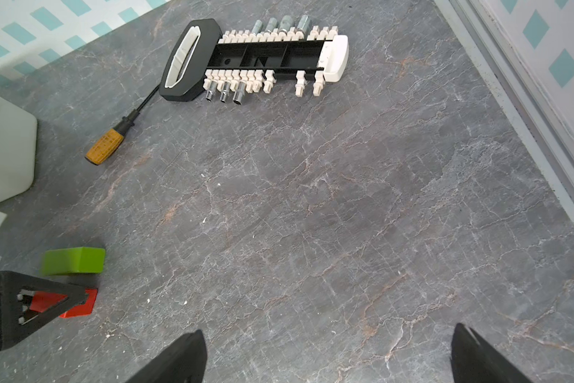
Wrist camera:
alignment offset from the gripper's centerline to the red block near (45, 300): 33.9 centimetres to the left, 13.7 centimetres down.
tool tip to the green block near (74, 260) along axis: 18.5 centimetres.
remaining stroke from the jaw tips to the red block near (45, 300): 16.0 centimetres.
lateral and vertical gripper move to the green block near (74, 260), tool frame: 30.8 centimetres to the left, 9.9 centimetres down.
